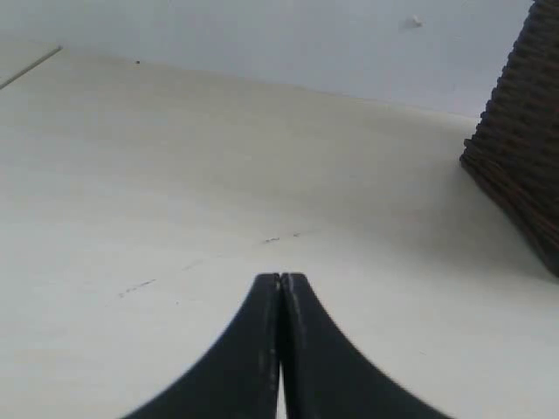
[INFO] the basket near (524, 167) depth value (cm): 46.6
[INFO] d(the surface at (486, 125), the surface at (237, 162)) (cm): 28.8
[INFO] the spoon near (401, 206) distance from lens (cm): no spoon in this image
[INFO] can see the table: yes
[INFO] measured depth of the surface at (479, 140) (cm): 51.0
